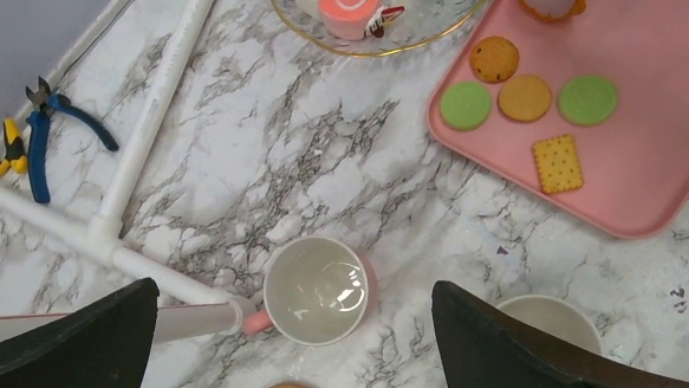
If a visual-servo error is the yellow cracker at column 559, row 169's pixel position minus the pink cake's, does the x part of that error point left or right?
A. right B. left
A. right
Sweeping upward from the bottom border of the picture, would the pink cake be reached before the yellow cracker?
A. no B. yes
A. no
With x set to the pink mug's center column, would img[:, :x] contain the yellow cracker's center?
A. no B. yes
A. no
